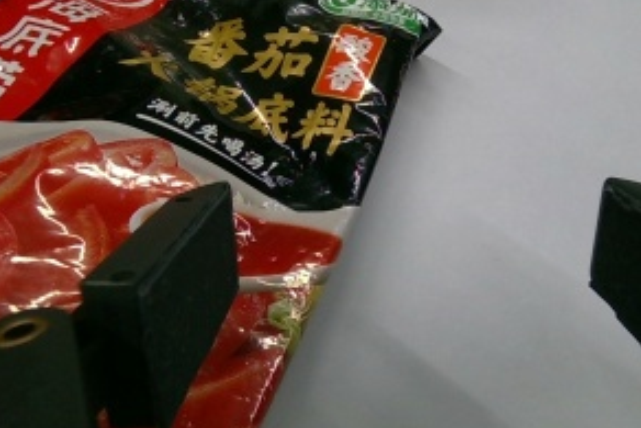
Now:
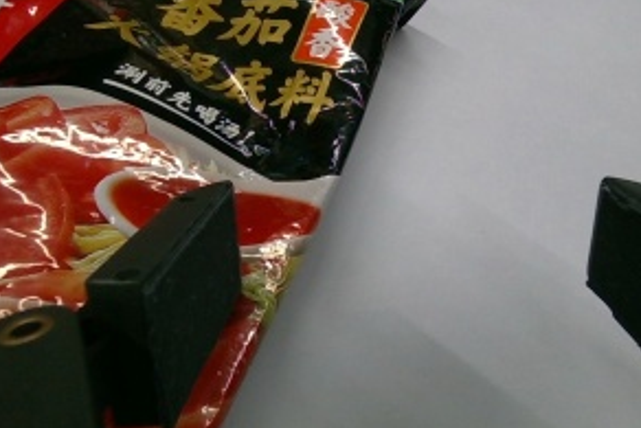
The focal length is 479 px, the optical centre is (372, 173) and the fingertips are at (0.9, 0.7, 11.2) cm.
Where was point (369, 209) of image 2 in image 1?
[388, 238]
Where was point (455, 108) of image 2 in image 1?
[471, 137]
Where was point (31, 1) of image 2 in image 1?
[69, 38]
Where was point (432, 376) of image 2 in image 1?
[450, 402]
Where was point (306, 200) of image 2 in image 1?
[327, 230]
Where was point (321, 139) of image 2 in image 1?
[342, 170]
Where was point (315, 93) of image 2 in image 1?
[335, 125]
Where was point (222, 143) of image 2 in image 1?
[247, 174]
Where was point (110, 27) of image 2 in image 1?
[142, 62]
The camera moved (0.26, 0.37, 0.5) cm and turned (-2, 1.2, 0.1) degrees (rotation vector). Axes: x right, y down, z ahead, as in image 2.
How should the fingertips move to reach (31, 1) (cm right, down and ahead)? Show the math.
In image 1: (69, 38)
Lens distortion: small
Corrected for the turn = (69, 38) rotated by (2, -1.2, -0.1) degrees = (51, 18)
Parallax in x = 51 − 31 = 20 px
Pixels from centre = 51 − 372 = -321 px
Depth = (focal length × move right − pixels from centre × move ahead) ÷ parallax = (479 × 0.26 − (-321) × 0.5) ÷ 20 = (124.54 − (-160.5)) ÷ 20 = 285.04 ÷ 20 = 14.3 cm
Right of the camera = (x − centre x) × depth ÷ focal length = (31 − 372) × 14.3 ÷ 479 = -10.2 cm
Down from the camera = (y − centre y) × depth ÷ focal length = (1 − 173) × 14.3 ÷ 479 = -5.1 cm
Offset = (right, down, depth) − fingertips = (-10.2, -5.1, 14.3) − (0.9, 0.7, 11.2) = (-11.1, -5.8, 3.1) cm
Would the fingertips close on that exact spot? no
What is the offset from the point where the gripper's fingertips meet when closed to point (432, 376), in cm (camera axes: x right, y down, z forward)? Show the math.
In image 1: (450, 402)
Lens distortion: small
Corrected for the turn = (450, 402) rotated by (2, -1.2, -0.1) degrees = (439, 381)
Parallax in x = 439 − 432 = 7 px, too small to triangulate
Depth by eye ≈ 12.4 cm
Right of the camera = (x − centre x) × depth ÷ focal length = (432 − 372) × 12.4 ÷ 479 = 1.6 cm
Down from the camera = (y − centre y) × depth ÷ focal length = (376 − 173) × 12.4 ÷ 479 = 5.3 cm
Offset = (right, down, depth) − fingertips = (1.6, 5.3, 12.4) − (0.9, 0.7, 11.2) = (0.7, 4.6, 1.2) cm
Would the fingertips close on that exact spot? no
